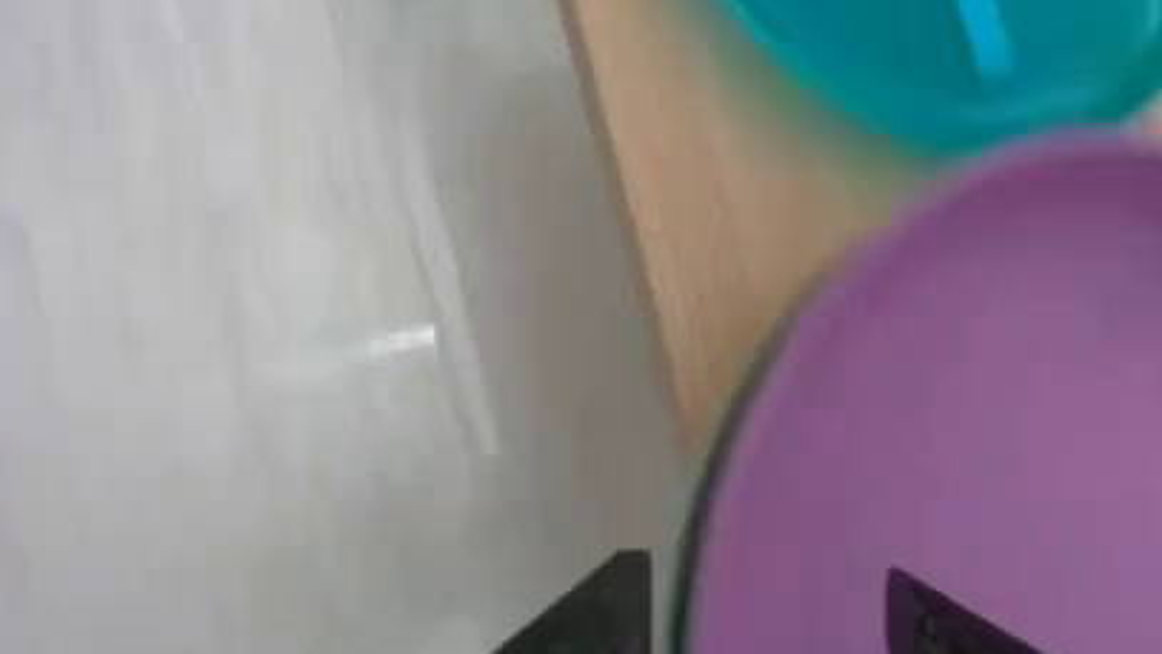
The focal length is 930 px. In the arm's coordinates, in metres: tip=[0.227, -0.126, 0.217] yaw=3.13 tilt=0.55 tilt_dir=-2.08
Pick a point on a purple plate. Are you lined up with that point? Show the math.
Purple plate: pixel (1092, 418)
Going straight down, the gripper lands at: (518, 548)
Offset right in the picture: about 0.102 m
Offset up in the picture: about 0.031 m
Picture right, in the arm's axes = (cos(yaw), sin(yaw)) = (cos(3.13), sin(3.13)) = (-1.000, 0.012)
Picture up, in the arm's axes = (-sin(yaw), cos(yaw)) = (-0.012, -1.000)
Move = offset right * picture right + offset up * picture up = 0.102 * (-1.000, 0.012) + 0.031 * (-0.012, -1.000) = (-0.102, -0.030) m
New position = tip + move = (0.227, -0.126) + (-0.102, -0.030) = (0.125, -0.156) m
Distance to move = sqrt((-0.102)^2 + (-0.030)^2) = 0.106 m
Lined up (within 0.02 m)? 0.106 >= 0.02, so no
